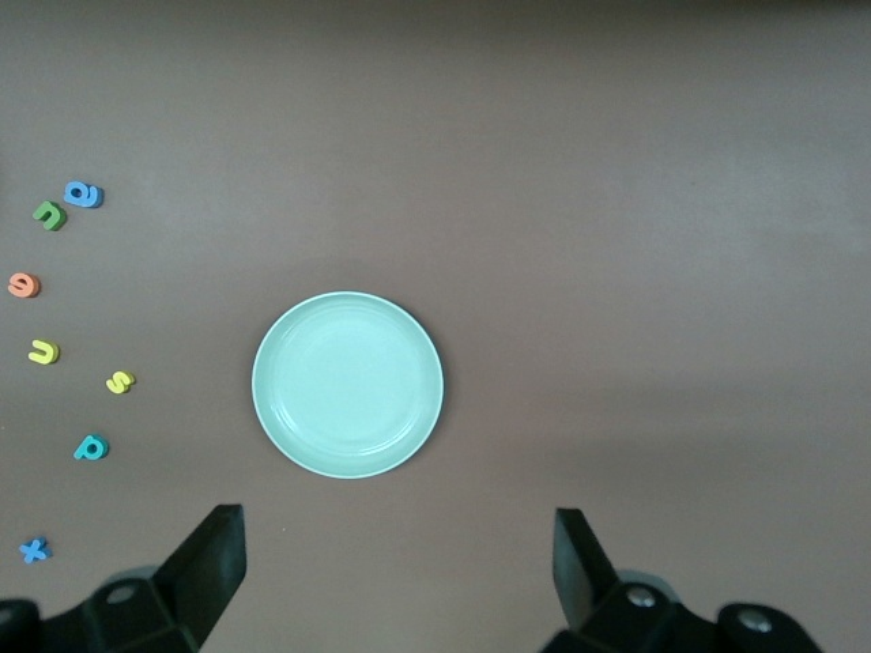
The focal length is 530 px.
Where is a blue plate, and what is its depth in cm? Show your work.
Location: (346, 381)
Edges: (280, 318), (415, 453)
Size in pixels = sqrt((415 - 280)^2 + (453 - 318)^2) = 191 px
Actual size: about 20.0 cm
Depth = focal length * actual size / size in pixels = 530 * 20.0 / 191 = 55.5 cm
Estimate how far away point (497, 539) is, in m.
0.594
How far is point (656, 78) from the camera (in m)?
0.542
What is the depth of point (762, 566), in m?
0.600
